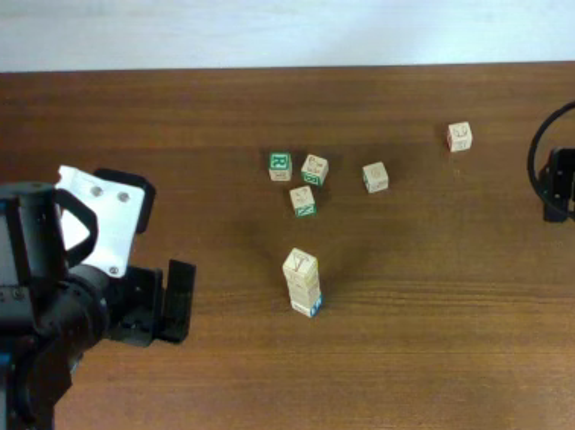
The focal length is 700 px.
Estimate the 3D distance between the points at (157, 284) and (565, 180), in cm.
36.3
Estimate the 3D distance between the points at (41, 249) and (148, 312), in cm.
12.2
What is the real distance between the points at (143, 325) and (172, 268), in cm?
5.1
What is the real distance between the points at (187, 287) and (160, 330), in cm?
4.2
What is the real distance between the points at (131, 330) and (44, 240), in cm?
13.1
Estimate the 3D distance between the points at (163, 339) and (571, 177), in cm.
38.1
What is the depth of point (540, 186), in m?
0.692
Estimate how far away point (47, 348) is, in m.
0.396
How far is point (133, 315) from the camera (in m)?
0.539
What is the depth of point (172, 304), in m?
0.555
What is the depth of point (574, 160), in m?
0.623
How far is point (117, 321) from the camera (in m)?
0.533
